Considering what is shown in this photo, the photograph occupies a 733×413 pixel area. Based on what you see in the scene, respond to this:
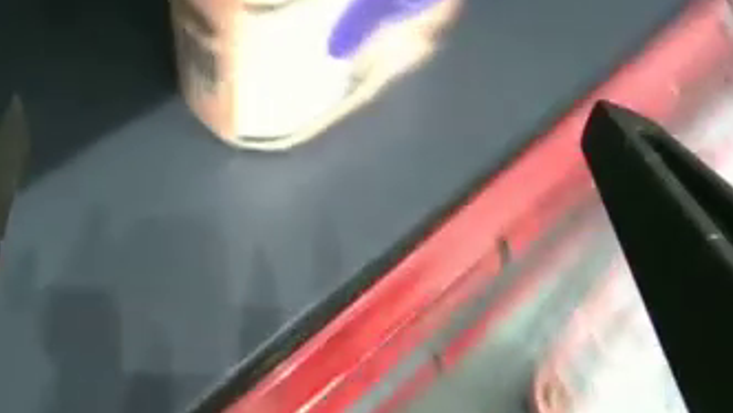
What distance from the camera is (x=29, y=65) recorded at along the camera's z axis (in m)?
0.371

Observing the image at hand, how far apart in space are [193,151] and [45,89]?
9.0 centimetres

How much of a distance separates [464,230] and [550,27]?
0.140m

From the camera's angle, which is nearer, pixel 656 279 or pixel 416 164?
pixel 656 279

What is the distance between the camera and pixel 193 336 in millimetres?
324

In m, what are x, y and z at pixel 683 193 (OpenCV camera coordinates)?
(0.043, -0.002, 0.107)

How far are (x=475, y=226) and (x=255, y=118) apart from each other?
0.425ft

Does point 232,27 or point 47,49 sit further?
point 47,49

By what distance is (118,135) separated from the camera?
35.6 centimetres

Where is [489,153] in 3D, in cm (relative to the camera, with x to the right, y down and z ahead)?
(6.2, -2.8, 38.8)

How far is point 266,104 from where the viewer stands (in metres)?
0.323

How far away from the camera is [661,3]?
18.15 inches

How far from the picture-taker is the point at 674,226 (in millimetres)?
107

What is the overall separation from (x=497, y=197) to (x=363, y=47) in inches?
4.43

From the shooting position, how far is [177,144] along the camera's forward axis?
0.360 meters

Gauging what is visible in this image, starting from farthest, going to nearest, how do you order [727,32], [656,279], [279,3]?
[727,32] → [279,3] → [656,279]

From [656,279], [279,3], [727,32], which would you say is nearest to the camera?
[656,279]

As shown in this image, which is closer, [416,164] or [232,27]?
[232,27]

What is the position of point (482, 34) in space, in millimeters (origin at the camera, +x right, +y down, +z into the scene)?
(66, -100, 427)

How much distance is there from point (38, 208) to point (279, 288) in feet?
0.406

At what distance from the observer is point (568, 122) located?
1.351 ft

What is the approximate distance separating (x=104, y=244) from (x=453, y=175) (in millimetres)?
177

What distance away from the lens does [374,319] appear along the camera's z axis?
365 millimetres
